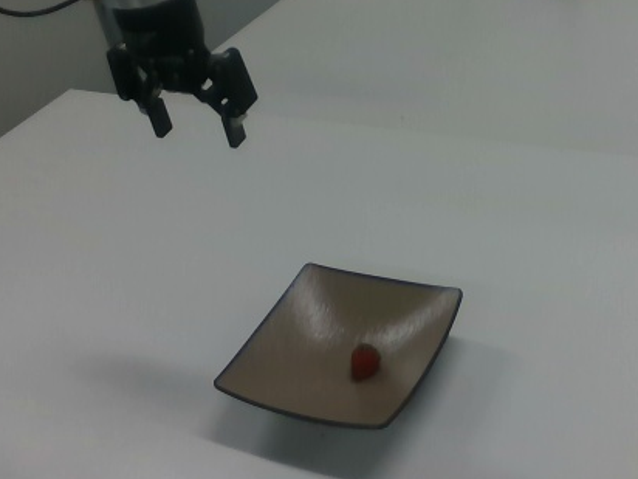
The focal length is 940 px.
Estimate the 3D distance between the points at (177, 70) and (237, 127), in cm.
8.0
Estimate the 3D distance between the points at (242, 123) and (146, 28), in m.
0.136
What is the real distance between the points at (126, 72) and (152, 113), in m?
0.050
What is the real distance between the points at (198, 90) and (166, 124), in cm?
10.1
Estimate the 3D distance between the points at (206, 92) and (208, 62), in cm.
3.0
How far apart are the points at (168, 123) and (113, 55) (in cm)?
9.5
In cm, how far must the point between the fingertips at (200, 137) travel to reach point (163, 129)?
4.3
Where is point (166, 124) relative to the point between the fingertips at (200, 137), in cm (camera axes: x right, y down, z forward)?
-3.8, -1.4, 1.6
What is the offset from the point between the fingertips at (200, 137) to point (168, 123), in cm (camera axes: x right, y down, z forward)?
-3.7, -1.5, 1.8
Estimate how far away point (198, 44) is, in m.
0.877
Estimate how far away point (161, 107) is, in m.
0.967
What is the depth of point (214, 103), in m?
0.902
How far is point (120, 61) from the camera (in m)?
0.922
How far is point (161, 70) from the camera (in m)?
0.903
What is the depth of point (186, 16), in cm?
85.8
